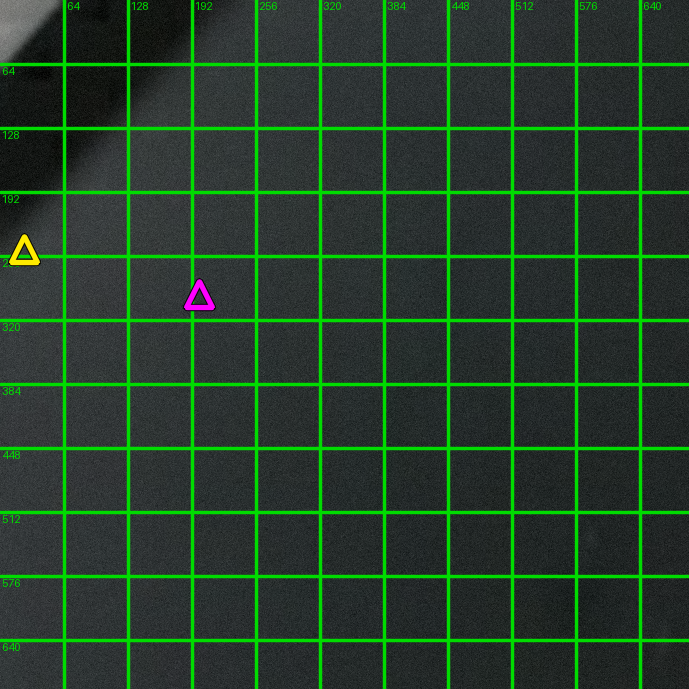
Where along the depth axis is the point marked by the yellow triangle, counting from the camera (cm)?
Looks like 21.5 centimetres.
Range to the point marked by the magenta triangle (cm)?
That's 21.1 centimetres.
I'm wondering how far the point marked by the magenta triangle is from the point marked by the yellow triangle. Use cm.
Roughly 3.3 centimetres.
